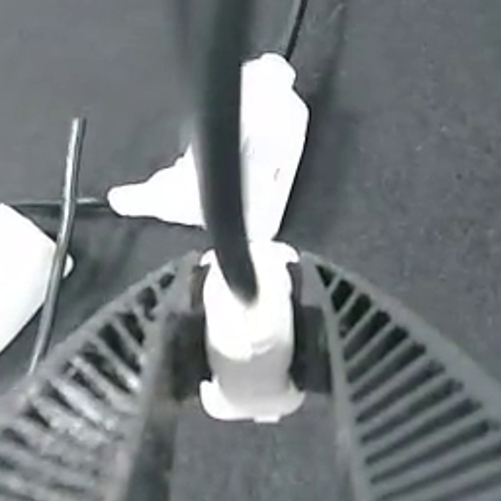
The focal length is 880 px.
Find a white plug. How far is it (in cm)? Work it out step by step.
Position in the image: (249, 339)
Edge pixels: (206, 332), (294, 332)
Size in pixels = 294 - 206 = 88 px
Actual size: about 1.2 cm
Depth = focal length * actual size / size in pixels = 880 * 1.2 / 88 = 12.0 cm
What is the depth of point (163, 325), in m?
0.112
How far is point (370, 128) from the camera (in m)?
0.261
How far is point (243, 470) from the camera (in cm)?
22.3
